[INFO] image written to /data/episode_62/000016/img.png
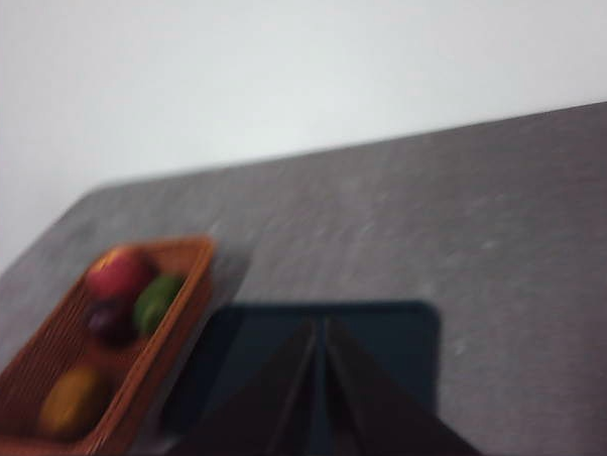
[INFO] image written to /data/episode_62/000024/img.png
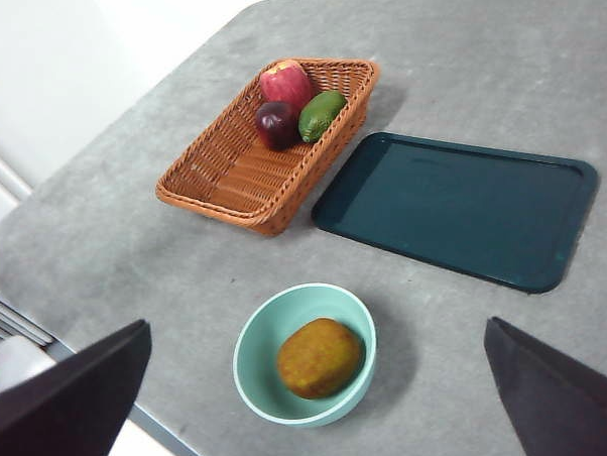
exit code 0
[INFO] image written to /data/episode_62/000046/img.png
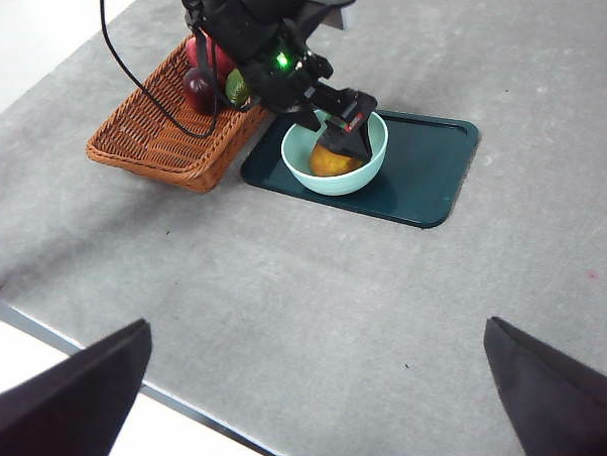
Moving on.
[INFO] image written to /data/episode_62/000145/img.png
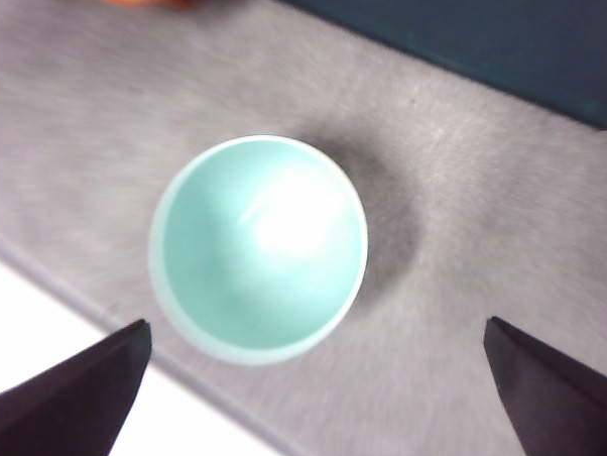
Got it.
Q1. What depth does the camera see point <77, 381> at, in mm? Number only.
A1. 93

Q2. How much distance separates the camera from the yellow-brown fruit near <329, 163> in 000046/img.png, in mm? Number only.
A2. 509

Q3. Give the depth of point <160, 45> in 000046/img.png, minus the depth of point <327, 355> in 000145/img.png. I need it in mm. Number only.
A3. 558

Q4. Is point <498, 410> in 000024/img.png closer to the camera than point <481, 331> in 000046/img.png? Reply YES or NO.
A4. YES.

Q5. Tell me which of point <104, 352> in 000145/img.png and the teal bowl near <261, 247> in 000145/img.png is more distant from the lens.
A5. teal bowl near <261, 247> in 000145/img.png

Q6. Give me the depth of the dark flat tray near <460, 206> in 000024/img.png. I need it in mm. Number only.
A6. 470

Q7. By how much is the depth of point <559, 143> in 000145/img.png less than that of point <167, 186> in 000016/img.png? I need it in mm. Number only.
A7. 643

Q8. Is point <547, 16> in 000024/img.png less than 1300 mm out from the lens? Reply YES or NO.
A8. YES.

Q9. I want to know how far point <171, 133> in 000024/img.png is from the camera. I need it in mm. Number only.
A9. 771

